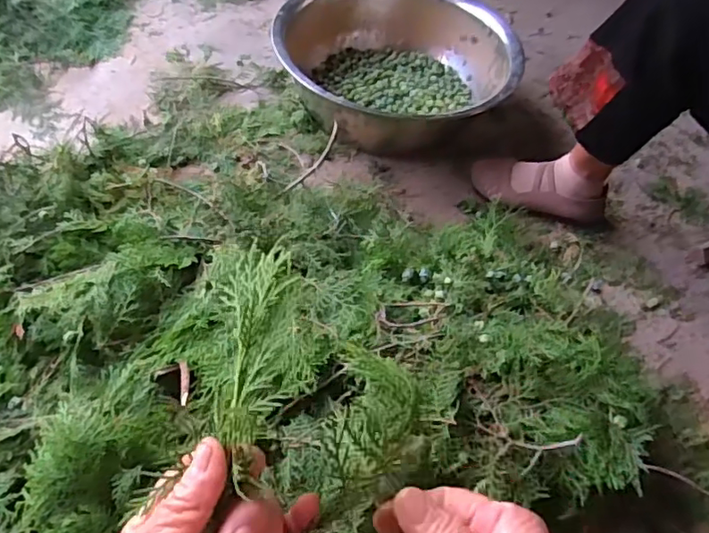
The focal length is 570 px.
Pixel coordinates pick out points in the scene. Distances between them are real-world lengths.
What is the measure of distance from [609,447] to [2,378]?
0.708 meters

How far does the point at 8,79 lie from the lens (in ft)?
3.477

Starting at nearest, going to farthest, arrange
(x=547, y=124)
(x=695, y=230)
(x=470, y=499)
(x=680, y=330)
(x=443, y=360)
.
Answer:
(x=470, y=499)
(x=443, y=360)
(x=680, y=330)
(x=695, y=230)
(x=547, y=124)

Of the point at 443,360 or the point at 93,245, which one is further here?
the point at 93,245

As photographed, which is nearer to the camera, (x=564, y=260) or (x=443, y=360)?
(x=443, y=360)

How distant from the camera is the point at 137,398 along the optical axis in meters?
0.611

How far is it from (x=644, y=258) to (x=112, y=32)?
3.650 feet

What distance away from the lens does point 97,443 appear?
1.874ft

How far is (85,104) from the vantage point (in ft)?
3.477

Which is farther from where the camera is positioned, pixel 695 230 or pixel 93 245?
pixel 695 230

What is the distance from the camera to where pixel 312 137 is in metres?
1.063

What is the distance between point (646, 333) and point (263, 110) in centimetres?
76.5

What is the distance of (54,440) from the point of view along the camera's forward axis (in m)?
0.570

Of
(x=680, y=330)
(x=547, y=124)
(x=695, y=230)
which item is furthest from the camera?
(x=547, y=124)

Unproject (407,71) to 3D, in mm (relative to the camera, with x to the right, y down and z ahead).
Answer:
(108, -399, 1172)

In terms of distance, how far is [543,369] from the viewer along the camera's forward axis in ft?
2.148

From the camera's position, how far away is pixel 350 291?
2.350 ft

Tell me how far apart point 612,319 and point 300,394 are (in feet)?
1.758

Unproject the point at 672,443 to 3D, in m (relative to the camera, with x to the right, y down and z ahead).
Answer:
(0.419, 0.232, 0.768)

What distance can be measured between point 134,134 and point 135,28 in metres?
0.327

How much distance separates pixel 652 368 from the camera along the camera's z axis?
86.0 cm

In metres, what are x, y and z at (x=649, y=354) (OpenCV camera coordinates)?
(0.442, 0.132, 0.872)

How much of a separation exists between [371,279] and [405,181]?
0.348 meters
